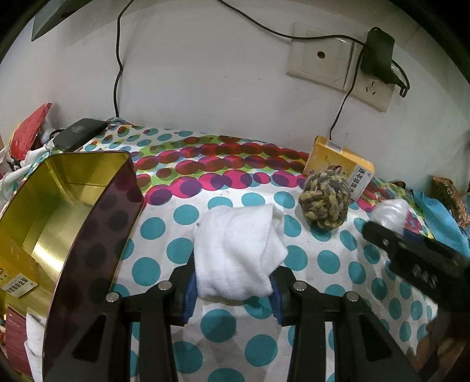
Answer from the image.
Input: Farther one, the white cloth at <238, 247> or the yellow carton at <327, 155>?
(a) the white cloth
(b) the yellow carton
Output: b
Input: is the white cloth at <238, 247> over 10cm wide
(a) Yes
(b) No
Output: b
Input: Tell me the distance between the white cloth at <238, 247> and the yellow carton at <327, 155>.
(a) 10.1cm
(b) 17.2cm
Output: b
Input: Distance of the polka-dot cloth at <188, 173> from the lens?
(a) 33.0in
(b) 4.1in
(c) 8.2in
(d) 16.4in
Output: c
